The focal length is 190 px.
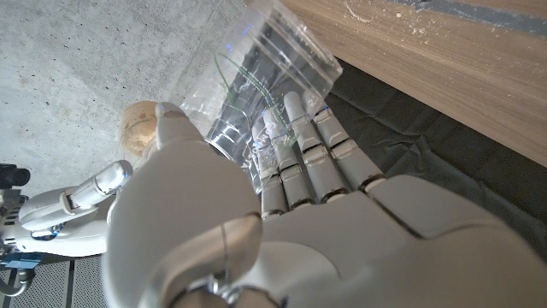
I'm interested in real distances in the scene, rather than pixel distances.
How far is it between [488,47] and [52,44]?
1.066 meters

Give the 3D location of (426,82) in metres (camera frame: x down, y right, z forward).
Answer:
(-0.130, 0.292, 0.353)

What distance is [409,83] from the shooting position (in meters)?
0.400

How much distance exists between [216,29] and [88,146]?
75.7 cm

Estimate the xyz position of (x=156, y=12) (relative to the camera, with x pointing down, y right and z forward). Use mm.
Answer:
(-500, -418, 706)

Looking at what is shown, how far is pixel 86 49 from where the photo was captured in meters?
0.671

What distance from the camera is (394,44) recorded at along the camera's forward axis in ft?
1.079

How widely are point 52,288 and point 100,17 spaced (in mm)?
1233

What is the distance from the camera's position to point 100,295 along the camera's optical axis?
41.40 inches

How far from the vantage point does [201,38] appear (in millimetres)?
834

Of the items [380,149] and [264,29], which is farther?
[380,149]

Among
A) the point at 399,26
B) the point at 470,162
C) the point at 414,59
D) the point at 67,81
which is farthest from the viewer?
the point at 67,81

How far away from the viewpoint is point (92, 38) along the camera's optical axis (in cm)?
66.2

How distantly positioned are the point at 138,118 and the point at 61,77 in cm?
79.2

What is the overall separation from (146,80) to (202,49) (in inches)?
10.86

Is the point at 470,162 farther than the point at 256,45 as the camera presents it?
Yes

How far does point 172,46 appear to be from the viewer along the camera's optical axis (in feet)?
2.610

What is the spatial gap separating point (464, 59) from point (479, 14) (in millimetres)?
77

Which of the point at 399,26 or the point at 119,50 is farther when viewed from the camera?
the point at 119,50

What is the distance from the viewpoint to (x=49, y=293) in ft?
3.161

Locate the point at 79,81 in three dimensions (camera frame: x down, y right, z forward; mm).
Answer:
(-266, -711, 714)

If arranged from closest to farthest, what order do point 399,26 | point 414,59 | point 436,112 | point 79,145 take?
point 399,26 < point 414,59 < point 436,112 < point 79,145

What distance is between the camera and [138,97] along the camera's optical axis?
842 millimetres
